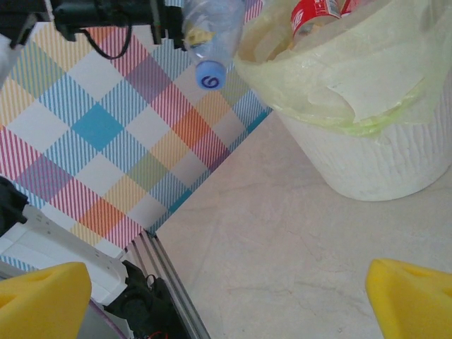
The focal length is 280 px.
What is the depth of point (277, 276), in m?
0.47
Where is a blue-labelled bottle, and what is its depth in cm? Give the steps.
Location: (212, 21)
Endpoints: (186, 45), (237, 45)
Span in pixels = 237 − 186 = 51 px
Physical span ≈ 5.9 cm
Distance from the camera = focal length × physical span / span in pixels = 280 × 5.9 / 51 = 32.4 cm
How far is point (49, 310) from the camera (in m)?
0.07
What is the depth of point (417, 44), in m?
0.26
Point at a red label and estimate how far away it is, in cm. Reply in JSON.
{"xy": [304, 15], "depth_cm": 33.5}
